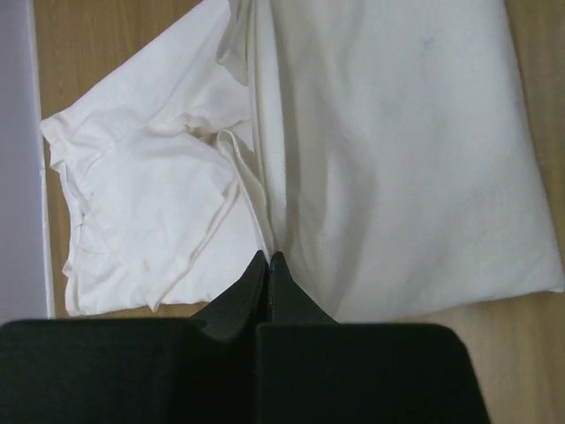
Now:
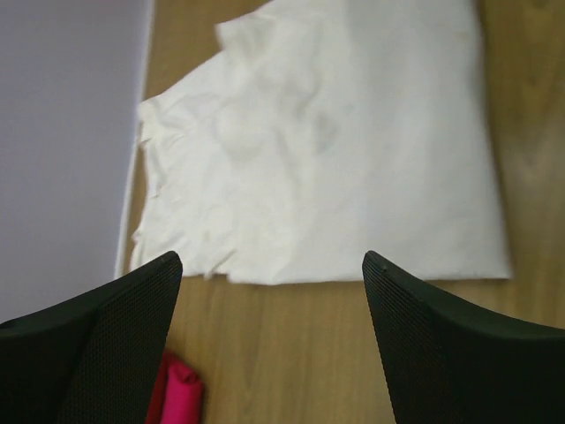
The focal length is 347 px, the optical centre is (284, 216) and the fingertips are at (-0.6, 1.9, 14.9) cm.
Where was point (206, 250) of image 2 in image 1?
[148, 280]
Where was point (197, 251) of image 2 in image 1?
[139, 281]
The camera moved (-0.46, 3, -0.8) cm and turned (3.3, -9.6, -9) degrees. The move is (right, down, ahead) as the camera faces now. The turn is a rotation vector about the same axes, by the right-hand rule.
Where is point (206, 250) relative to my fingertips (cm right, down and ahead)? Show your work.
Match in image 1: (148, 280)
Lens distortion: small
Corrected for the turn = (148, 280) rotated by (-3.3, 9.6, 9) degrees = (201, 280)
Disparity in y = 280 - 250 = 30 px
Pixels from centre = 280 - 216 = 64 px
Depth = (focal length × move down - pixels from centre × move ahead) / disparity = (347 × 3 - 64 × (-0.8)) / 30 = (1041 - (-51.2)) / 30 = 1092.2 / 30 = 36.4 cm
Right of the camera = (x - centre x) × depth / focal length = (206 - 284) × 36.4 / 347 = -8.2 cm
Down from the camera = (y - centre y) × depth / focal length = (250 - 216) × 36.4 / 347 = 3.6 cm
Offset = (right, down, depth) - fingertips = (-8.2, 3.6, 36.4) - (-0.6, 1.9, 14.9) = (-7.6, 1.7, 21.5) cm
Would closing now pinch that exact spot? no
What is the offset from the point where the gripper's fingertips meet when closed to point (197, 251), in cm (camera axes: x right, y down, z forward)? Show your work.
Match in image 1: (139, 281)
Lens distortion: small
Corrected for the turn = (139, 281) rotated by (-3.3, 9.6, 9) degrees = (193, 280)
Disparity in y = 280 - 251 = 29 px
Pixels from centre = 280 - 216 = 64 px
Depth = (focal length × move down - pixels from centre × move ahead) / disparity = (347 × 3 - 64 × (-0.8)) / 29 = (1041 - (-51.2)) / 29 = 1092.2 / 29 = 37.7 cm
Right of the camera = (x - centre x) × depth / focal length = (197 - 284) × 37.7 / 347 = -9.5 cm
Down from the camera = (y - centre y) × depth / focal length = (251 - 216) × 37.7 / 347 = 3.8 cm
Offset = (right, down, depth) - fingertips = (-9.5, 3.8, 37.7) - (-0.6, 1.9, 14.9) = (-8.9, 1.9, 22.8) cm
Would closing now pinch that exact spot? no
